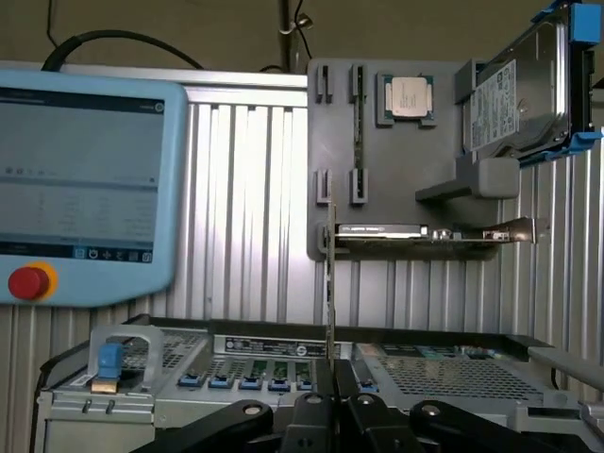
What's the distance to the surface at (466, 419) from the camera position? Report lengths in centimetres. 9.0 centimetres
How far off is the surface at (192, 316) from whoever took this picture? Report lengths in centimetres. 39.1 centimetres
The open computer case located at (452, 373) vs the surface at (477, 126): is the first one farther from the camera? Nope
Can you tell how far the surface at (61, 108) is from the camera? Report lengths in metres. 0.364 metres
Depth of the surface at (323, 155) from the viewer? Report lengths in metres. 0.399 metres
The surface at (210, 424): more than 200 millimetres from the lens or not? Nope
